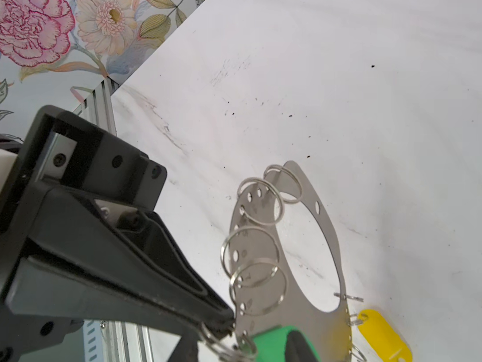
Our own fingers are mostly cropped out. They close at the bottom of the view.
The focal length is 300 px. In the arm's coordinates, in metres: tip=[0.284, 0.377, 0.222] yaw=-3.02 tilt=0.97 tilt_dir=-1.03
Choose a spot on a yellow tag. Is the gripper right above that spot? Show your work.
Yellow tag: pixel (389, 347)
Spot straight below the gripper: (265, 343)
Error right in the image ≈ 0.024 m
Error up in the image ≈ -0.017 m
Image right, in the arm's axes = (cos(yaw), sin(yaw)) = (cos(-3.02), sin(-3.02)) = (-0.993, -0.121)
Image up, in the arm's axes = (-sin(yaw), cos(yaw)) = (0.121, -0.993)
Move = error right · image right + error up · image up = 0.024 · (-0.993, -0.121) + (-0.017) · (0.121, -0.993) = (-0.026, 0.014) m
Target = tip + move = (0.284, 0.377) + (-0.026, 0.014) = (0.258, 0.391) m
Length of the move = √((-0.026)² + 0.014²) = 0.030 m
Lined up (within 0.02 m)? 0.030 ≥ 0.02, so no
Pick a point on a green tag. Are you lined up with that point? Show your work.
Green tag: pixel (268, 342)
Spot straight below the gripper: (265, 343)
Error right in the image ≈ 0.000 m
Error up in the image ≈ 0.001 m
Image right, in the arm's axes = (cos(yaw), sin(yaw)) = (cos(-3.02), sin(-3.02)) = (-0.993, -0.121)
Image up, in the arm's axes = (-sin(yaw), cos(yaw)) = (0.121, -0.993)
Move = error right · image right + error up · image up = 0.000 · (-0.993, -0.121) + 0.001 · (0.121, -0.993) = (0.000, -0.001) m
Target = tip + move = (0.284, 0.377) + (0.000, -0.001) = (0.284, 0.376) m
Length of the move = √(0.000² + (-0.001)²) = 0.001 m
Lined up (within 0.02 m)? 0.001 < 0.02, so yes
